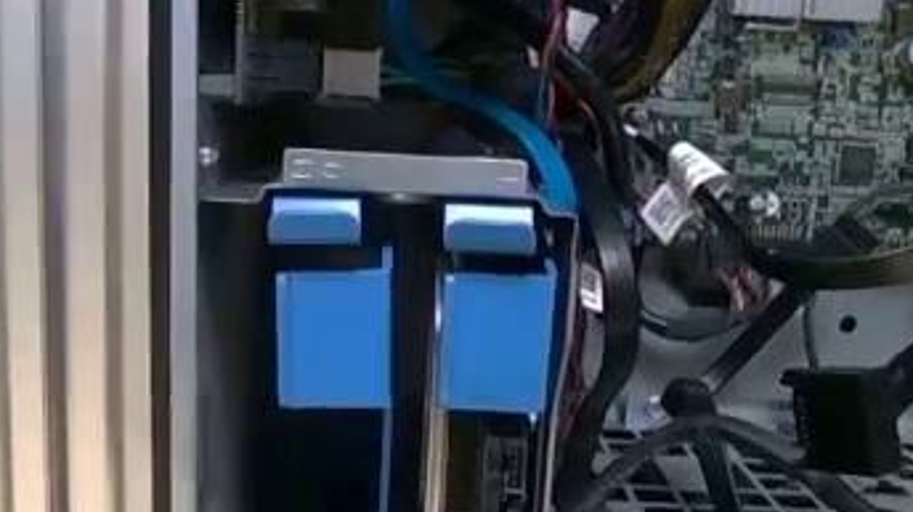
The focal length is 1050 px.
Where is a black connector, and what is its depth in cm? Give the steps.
Location: (845, 404)
Edge pixels: (842, 370), (842, 473)
Apparent span = 473 − 370 = 103 px
Real span ≈ 1.4 cm
Distance from the camera = focal length × real span ÷ apparent span = 1050 × 1.4 ÷ 103 = 14.3 cm
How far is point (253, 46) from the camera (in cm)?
19.9
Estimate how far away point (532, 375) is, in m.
0.196
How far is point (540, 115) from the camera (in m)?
0.237
